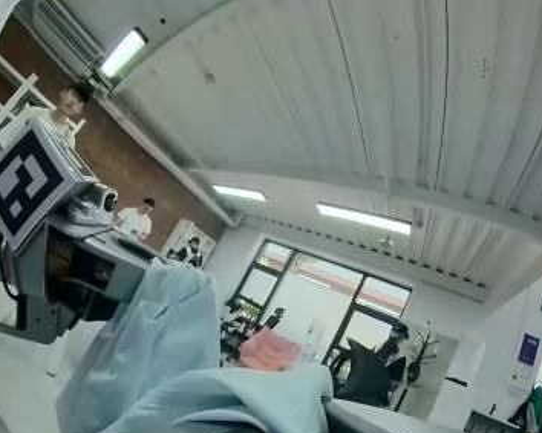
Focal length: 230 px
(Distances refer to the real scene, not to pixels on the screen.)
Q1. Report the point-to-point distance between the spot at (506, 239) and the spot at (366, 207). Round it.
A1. about 1.8m

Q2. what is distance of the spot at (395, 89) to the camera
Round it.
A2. about 1.6m

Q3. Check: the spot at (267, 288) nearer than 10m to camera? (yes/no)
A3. yes

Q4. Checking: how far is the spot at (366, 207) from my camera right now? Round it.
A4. about 3.0m

